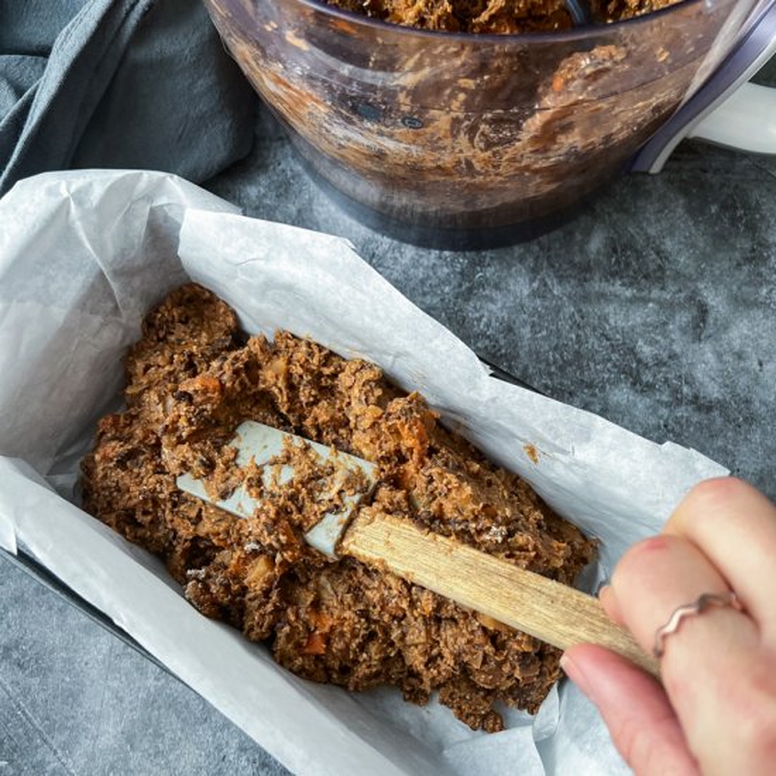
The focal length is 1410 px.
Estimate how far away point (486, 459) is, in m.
0.499
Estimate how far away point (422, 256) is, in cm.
55.4
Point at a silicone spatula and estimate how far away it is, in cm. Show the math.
Pixel: (423, 552)
Opposite edges: (182, 476), (656, 666)
Span in pixels = √((656 − 182)² + (666 − 476)²) = 511 px
Physical span ≈ 16.1 cm
Distance = focal length × physical span / span in pixels = 1410 × 16.1 / 511 = 44.4 cm
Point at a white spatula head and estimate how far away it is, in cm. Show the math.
Pixel: (265, 460)
Opposite edges: (181, 474), (366, 497)
Span in pixels = √((366 − 181)² + (497 − 474)²) = 186 px
Physical span ≈ 6.3 cm
Distance = focal length × physical span / span in pixels = 1410 × 6.3 / 186 = 47.8 cm
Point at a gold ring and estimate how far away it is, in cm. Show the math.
Pixel: (690, 613)
Opposite edges: (652, 648), (731, 591)
Span in pixels = √((731 − 652)² + (648 − 591)²) = 97 px
Physical span ≈ 2.3 cm
Distance = focal length × physical span / span in pixels = 1410 × 2.3 / 97 = 33.4 cm
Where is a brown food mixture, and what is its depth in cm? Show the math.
Pixel: (273, 548)
Opposite edges: (129, 378), (556, 679)
Span in pixels = √((556 − 129)² + (679 − 378)²) = 522 px
Physical span ≈ 17.7 cm
Distance = focal length × physical span / span in pixels = 1410 × 17.7 / 522 = 47.8 cm
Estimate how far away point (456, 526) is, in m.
0.461
